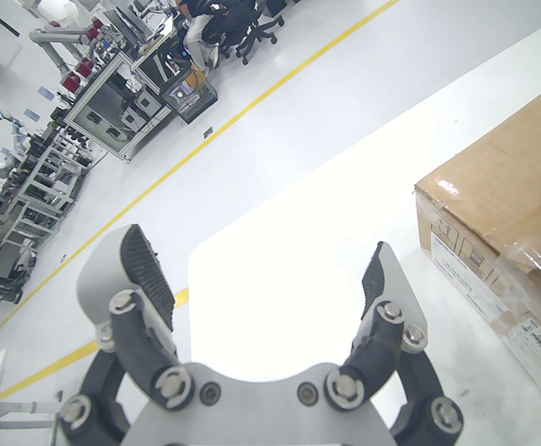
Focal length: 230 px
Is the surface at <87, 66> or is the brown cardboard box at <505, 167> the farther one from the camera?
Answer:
surface at <87, 66>
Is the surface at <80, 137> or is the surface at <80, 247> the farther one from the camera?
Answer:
surface at <80, 137>
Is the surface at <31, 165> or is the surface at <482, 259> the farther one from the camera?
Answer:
surface at <31, 165>
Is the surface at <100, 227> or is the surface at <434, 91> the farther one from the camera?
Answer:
surface at <100, 227>
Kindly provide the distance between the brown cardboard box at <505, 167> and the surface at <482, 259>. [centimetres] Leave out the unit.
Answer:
8
